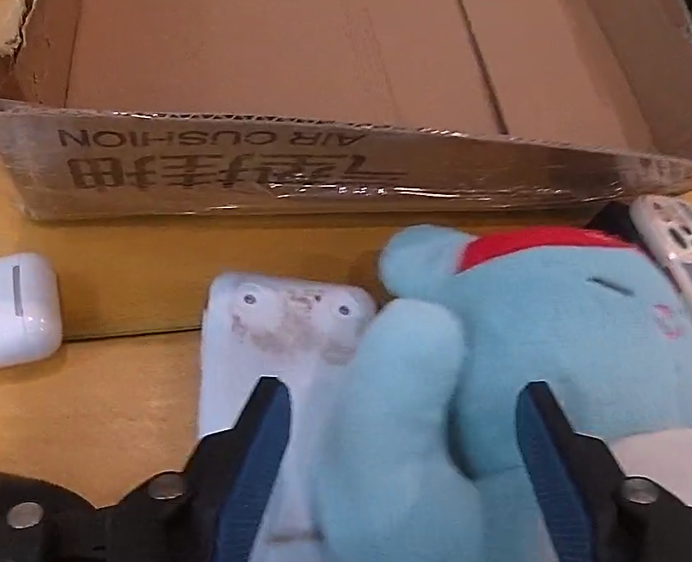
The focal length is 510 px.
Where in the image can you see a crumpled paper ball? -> crumpled paper ball not found
What is the distance between the camera and the light blue plush toy at (526, 345)? -> 0.133 metres
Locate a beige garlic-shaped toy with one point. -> no beige garlic-shaped toy in view
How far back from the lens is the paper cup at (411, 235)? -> paper cup not visible
Tell me which of the white flat case at (264, 345) and pixel (375, 546) is more distant from the lens. -> the white flat case at (264, 345)
